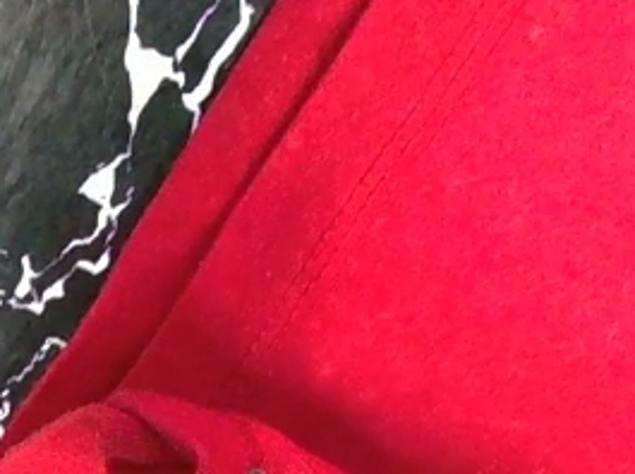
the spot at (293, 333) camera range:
6.9 inches.
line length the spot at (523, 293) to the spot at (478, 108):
1.5 inches.
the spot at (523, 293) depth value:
7.4 inches.
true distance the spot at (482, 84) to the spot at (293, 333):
2.2 inches.
